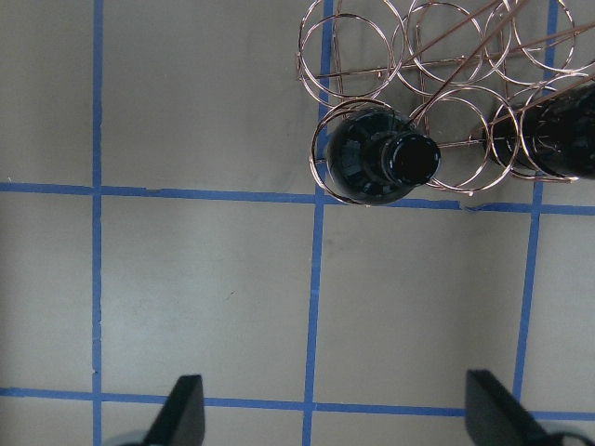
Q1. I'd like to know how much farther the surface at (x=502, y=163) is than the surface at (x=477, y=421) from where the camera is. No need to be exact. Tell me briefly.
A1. 27 centimetres farther.

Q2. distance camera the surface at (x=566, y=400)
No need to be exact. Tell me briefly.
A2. Depth: 49 centimetres.

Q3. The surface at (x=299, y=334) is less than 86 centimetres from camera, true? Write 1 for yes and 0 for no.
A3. 1

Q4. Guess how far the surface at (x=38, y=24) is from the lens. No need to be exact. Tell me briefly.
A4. About 45 centimetres from the camera.

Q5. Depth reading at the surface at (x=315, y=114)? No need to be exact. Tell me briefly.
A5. Somewhere near 46 centimetres.

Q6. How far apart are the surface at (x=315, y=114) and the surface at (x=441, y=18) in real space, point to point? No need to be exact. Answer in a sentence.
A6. The distance is about 16 centimetres.

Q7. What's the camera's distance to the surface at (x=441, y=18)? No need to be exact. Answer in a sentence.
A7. Its depth is about 45 centimetres.

